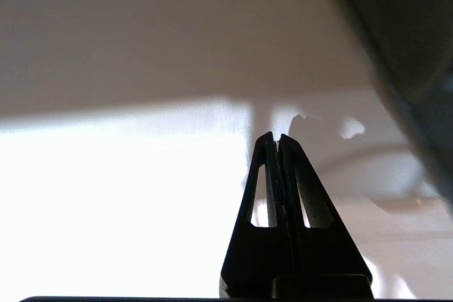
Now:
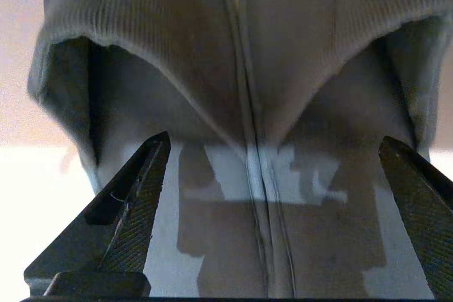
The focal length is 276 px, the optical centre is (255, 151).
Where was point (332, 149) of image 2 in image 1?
out of view
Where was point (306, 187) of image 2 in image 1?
out of view
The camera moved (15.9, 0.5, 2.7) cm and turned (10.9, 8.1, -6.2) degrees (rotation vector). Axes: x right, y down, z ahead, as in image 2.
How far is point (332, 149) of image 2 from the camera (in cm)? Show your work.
Match in image 1: out of view, so can't triangulate
Depth by eye ≈ 15.4 cm
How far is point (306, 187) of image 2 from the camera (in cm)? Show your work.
Match in image 1: out of view, so can't triangulate
Depth by eye ≈ 15.0 cm
